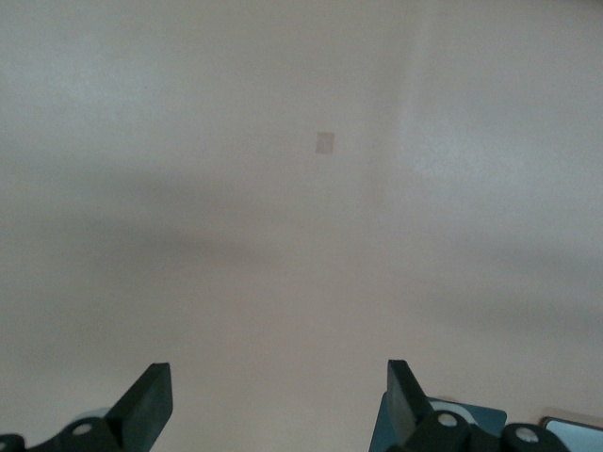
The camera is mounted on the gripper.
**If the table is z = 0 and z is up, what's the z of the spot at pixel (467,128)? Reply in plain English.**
The spot at pixel (467,128) is 0.0 cm above the table.

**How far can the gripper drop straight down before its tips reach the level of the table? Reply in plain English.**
The fingertips are 37.0 cm off the table.

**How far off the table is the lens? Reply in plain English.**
The lens's height over the table is 52.0 cm.

